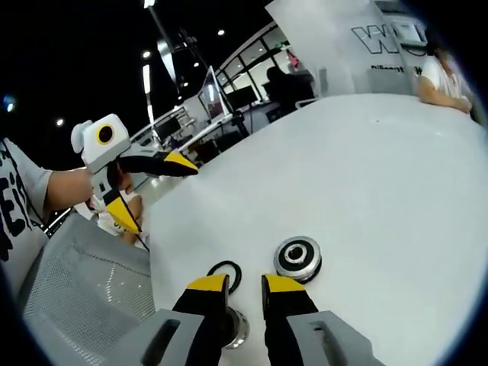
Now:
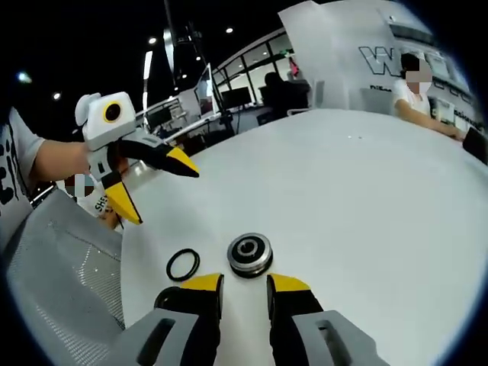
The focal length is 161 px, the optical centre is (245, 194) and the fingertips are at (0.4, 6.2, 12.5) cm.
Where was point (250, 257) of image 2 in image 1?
[299, 263]
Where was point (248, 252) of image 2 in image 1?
[296, 259]
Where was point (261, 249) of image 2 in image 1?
[310, 254]
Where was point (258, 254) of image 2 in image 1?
[307, 259]
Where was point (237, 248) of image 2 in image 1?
[284, 254]
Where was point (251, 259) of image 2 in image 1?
[300, 266]
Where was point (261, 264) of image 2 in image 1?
[312, 270]
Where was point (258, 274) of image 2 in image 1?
[307, 280]
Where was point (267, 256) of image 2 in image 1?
[317, 261]
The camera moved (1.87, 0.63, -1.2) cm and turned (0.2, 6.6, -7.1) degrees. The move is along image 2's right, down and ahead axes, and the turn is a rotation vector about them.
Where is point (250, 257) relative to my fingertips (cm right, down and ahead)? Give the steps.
Match in image 1: (299, 263)
Lens distortion: too large to triangulate
Estimated depth: about 13.3 cm
Right of the camera: about 0.4 cm
Down from the camera: about 5.5 cm
Offset = (right, down, depth) - fingertips = (0.4, 5.5, 13.3) - (0.4, 6.2, 12.5) = (0.0, -0.7, 0.8) cm
Between the fingers? maybe
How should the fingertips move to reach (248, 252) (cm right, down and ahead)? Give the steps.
Match in image 1: (296, 259)
Lens distortion: too large to triangulate
Estimated depth: about 13.8 cm
Right of the camera: about 0.3 cm
Down from the camera: about 5.2 cm
Offset = (right, down, depth) - fingertips = (0.3, 5.2, 13.8) - (0.4, 6.2, 12.5) = (-0.1, -1.0, 1.3) cm
Between the fingers? maybe
